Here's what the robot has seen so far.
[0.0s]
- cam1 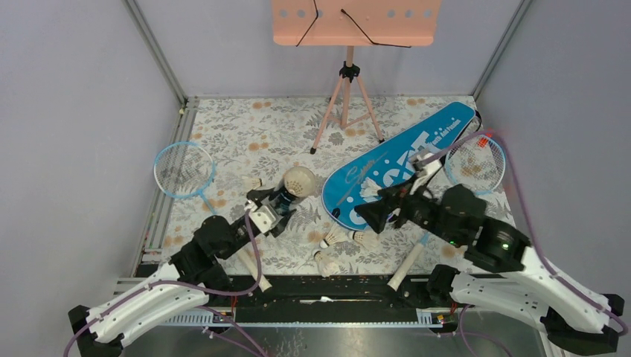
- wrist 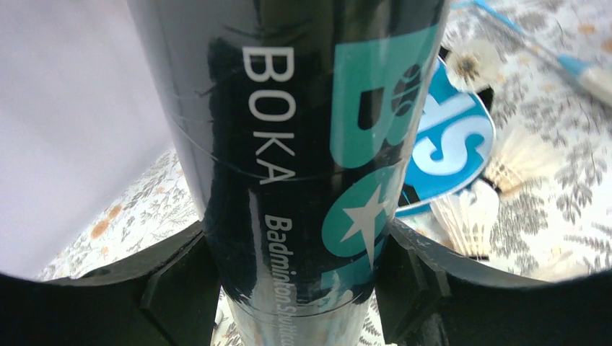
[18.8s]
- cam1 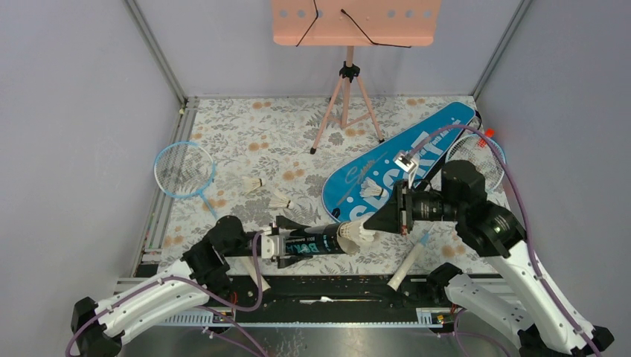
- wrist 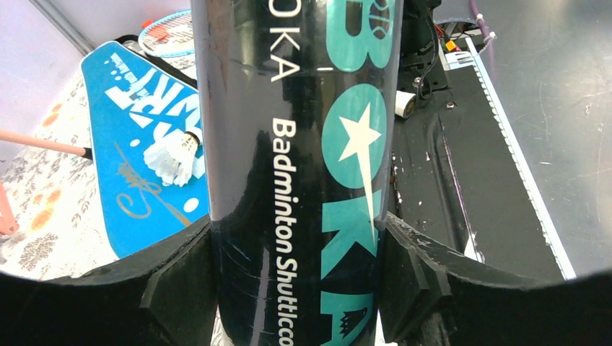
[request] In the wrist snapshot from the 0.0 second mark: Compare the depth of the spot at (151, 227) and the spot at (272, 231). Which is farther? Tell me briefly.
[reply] The spot at (151, 227) is the more distant one.
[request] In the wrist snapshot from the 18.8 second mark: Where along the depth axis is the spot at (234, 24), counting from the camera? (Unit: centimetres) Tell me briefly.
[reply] About 7.4 cm.
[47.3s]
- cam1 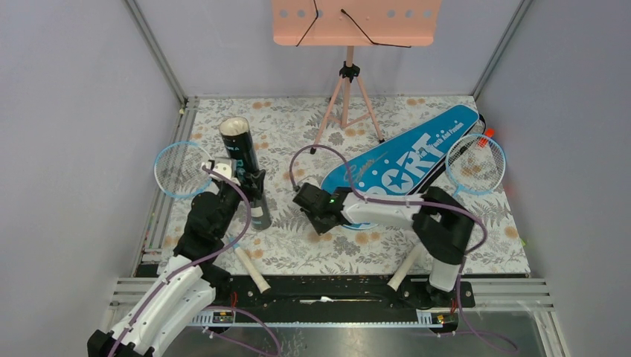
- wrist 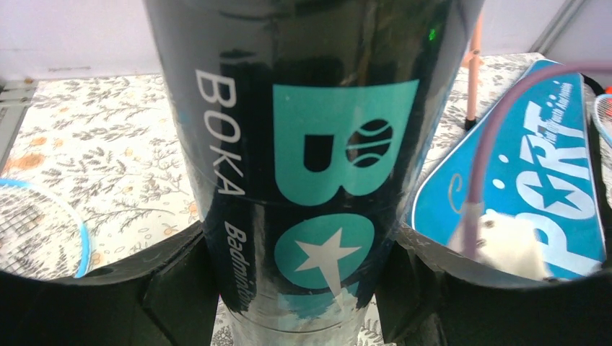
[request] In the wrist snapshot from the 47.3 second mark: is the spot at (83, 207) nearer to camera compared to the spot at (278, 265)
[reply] no
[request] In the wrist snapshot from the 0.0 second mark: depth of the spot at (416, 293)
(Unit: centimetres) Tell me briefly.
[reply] The depth is 9.0 cm.
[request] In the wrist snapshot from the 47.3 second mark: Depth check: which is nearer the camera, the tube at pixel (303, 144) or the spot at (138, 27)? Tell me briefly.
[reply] The nearer one is the tube at pixel (303, 144).
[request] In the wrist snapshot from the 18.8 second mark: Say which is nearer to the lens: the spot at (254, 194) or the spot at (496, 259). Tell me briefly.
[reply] That would be the spot at (254, 194).
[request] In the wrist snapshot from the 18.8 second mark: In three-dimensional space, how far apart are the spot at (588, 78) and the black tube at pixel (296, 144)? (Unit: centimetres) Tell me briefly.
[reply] 42.3 cm
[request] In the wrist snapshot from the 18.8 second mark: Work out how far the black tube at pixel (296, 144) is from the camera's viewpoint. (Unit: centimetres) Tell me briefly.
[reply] It's 7.9 cm away.
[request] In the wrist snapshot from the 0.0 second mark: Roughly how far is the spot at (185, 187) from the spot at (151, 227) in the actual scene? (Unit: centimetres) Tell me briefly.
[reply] About 8.8 cm, straight-line.
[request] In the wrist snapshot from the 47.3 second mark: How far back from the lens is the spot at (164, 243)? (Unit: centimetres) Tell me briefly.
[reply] Roughly 9.9 cm from the viewpoint.
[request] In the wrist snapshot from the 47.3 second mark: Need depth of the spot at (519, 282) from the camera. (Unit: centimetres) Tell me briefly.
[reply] The spot at (519, 282) sits about 6.6 cm away.
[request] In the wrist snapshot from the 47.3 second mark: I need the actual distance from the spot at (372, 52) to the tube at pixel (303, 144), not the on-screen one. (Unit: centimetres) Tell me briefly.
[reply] About 2.0 cm apart.
